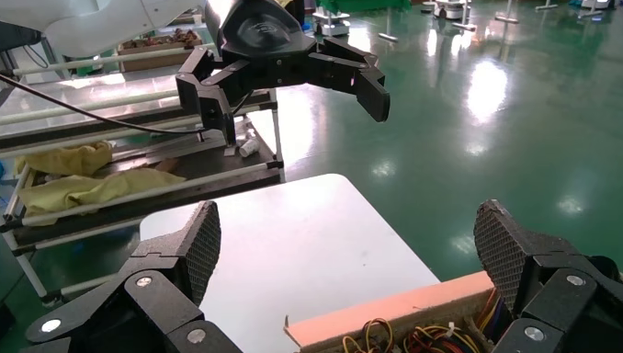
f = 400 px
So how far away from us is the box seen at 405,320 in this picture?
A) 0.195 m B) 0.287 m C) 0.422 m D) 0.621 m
C) 0.422 m

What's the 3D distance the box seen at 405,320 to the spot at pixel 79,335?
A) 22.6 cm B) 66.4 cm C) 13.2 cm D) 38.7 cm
D) 38.7 cm

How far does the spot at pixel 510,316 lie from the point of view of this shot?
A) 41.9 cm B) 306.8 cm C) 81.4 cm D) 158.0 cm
A) 41.9 cm

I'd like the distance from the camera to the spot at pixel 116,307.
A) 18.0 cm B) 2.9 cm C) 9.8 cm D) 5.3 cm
C) 9.8 cm

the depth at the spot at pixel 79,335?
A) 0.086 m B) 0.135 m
A) 0.086 m

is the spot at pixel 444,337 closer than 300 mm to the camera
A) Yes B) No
B) No

